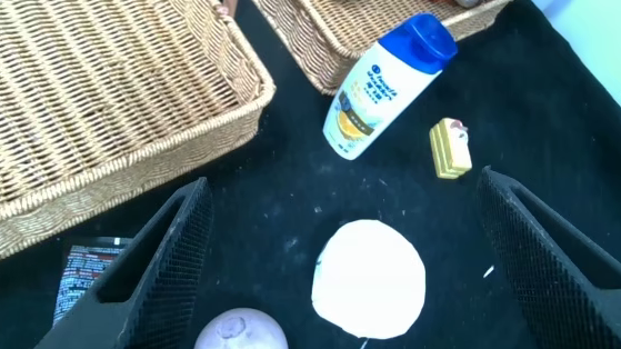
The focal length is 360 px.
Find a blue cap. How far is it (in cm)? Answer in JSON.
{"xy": [419, 42], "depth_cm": 26.3}
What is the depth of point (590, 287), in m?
0.075
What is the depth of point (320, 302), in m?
0.316
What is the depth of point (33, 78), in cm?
30.4
